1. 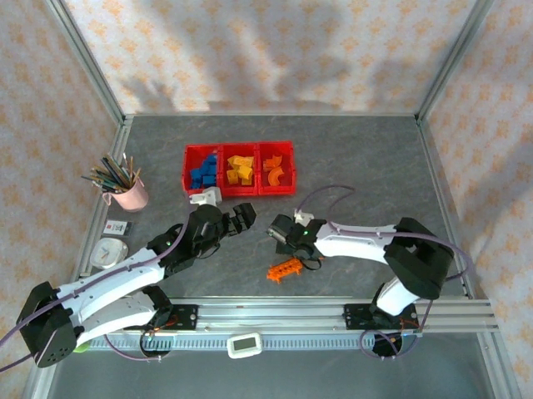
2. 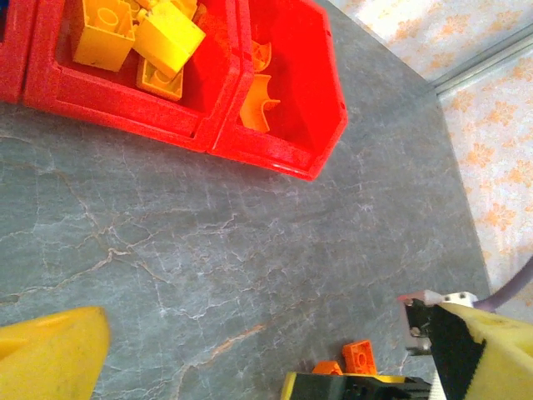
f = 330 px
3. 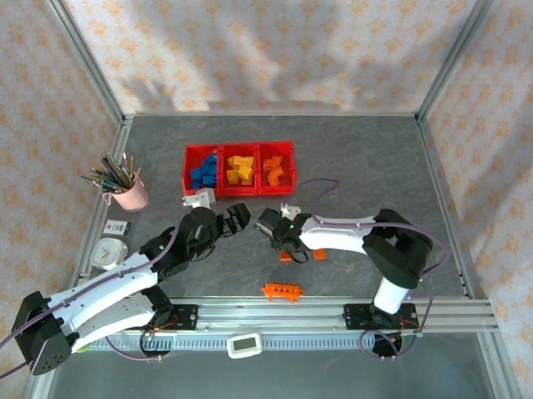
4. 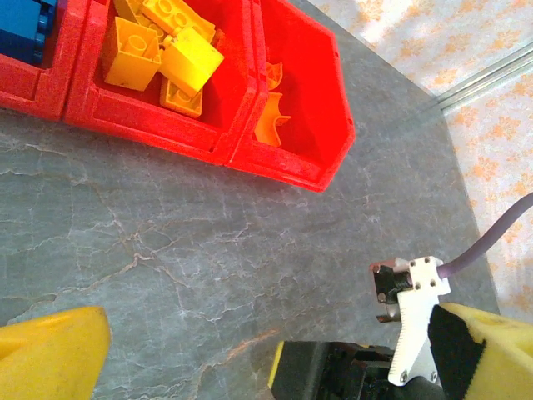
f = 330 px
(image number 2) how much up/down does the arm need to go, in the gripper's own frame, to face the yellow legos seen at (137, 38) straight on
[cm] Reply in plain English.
In the gripper's frame, the yellow legos seen at (137, 38) sits relative to its pointing line, up or down, at 7.6 centimetres up.
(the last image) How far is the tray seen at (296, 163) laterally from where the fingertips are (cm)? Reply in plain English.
Seen from the wrist camera, the tray seen at (296, 163) is offset from the fingertips by 2.7 centimetres to the right.
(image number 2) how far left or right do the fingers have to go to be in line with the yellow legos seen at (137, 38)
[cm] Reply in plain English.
Seen from the wrist camera, the yellow legos seen at (137, 38) is offset from the fingertips by 9.4 centimetres to the left.
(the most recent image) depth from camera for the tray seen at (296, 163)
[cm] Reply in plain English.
Measured from the camera, the tray seen at (296, 163) is 30.9 centimetres away.
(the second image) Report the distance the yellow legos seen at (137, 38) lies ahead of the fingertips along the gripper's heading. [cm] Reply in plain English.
Projected onto the approach axis, the distance from the fingertips to the yellow legos seen at (137, 38) comes to 19.1 centimetres.
